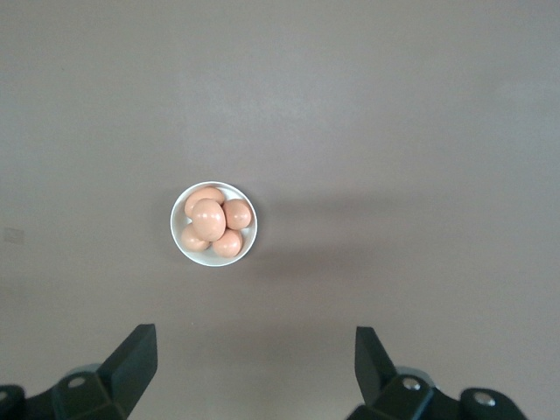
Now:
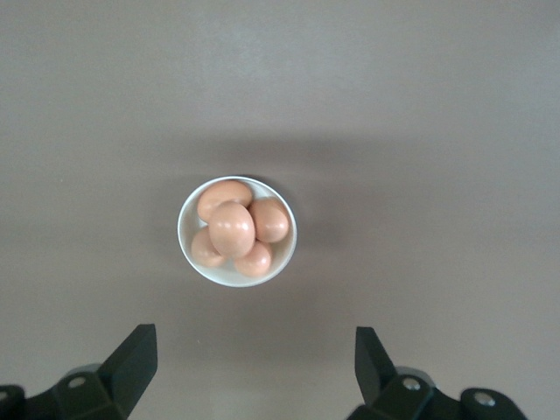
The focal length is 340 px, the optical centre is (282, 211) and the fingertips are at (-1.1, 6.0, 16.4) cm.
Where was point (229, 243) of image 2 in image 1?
[207, 229]
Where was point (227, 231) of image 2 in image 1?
[204, 220]
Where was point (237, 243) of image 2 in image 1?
[212, 229]
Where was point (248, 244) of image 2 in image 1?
[221, 230]
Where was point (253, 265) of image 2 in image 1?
[227, 247]
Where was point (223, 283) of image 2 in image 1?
[206, 264]
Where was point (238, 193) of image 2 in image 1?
[214, 196]
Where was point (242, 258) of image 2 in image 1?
[218, 242]
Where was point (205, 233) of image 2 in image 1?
[190, 226]
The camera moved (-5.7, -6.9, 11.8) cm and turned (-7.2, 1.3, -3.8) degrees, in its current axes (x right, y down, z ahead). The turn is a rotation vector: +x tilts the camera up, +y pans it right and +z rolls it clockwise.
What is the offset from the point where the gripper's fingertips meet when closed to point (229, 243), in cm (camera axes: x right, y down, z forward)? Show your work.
Match in image 1: (207, 229)
Lens distortion: small
Without the rotation = (207, 229) rotated by (7.2, -1.3, 3.8) degrees = (199, 181)
Shift in y = 181 - 243 = -62 px
Pixels from centre = 181 - 211 = -30 px
Depth = (focal length · move down - pixels from centre · move ahead) / shift = (340 · (-6.9) - (-30) · 11.8) / (-62) = (-2346 - (-354)) / (-62) = -1992 / (-62) = 32.1 cm
Right of the camera = (x - centre x) · depth / focal length = (229 - 282) · 32.1 / 340 = -5.0 cm
Down from the camera = (y - centre y) · depth / focal length = (243 - 211) · 32.1 / 340 = 3.0 cm
From the fingertips = (right, down, depth) - fingertips = (-5.0, 3.0, 32.1) - (-1.1, 6.0, 16.4) = (-3.9, -3.0, 15.7) cm
Between the fingers? no
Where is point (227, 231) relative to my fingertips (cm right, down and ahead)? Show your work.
Match in image 1: (204, 220)
Lens distortion: small
Without the rotation = (204, 220) rotated by (7.2, -1.3, 3.8) degrees = (196, 172)
Shift in y = 172 - 231 = -59 px
Pixels from centre = 172 - 211 = -39 px
Depth = (focal length · move down - pixels from centre · move ahead) / shift = (340 · (-6.9) - (-39) · 11.8) / (-59) = (-2346 - (-460.2)) / (-59) = -1885.8 / (-59) = 32.0 cm
Right of the camera = (x - centre x) · depth / focal length = (227 - 282) · 32.0 / 340 = -5.2 cm
Down from the camera = (y - centre y) · depth / focal length = (231 - 211) · 32.0 / 340 = 1.9 cm
From the fingertips = (right, down, depth) - fingertips = (-5.2, 1.9, 32.0) - (-1.1, 6.0, 16.4) = (-4.1, -4.1, 15.6) cm
Between the fingers? no
